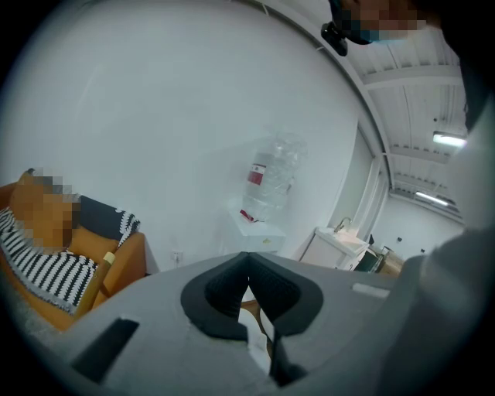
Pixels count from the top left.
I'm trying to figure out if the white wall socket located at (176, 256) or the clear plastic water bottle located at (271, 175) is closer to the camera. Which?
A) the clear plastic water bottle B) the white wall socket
A)
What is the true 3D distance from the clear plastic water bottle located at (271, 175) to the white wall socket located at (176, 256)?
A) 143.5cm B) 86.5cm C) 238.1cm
B)
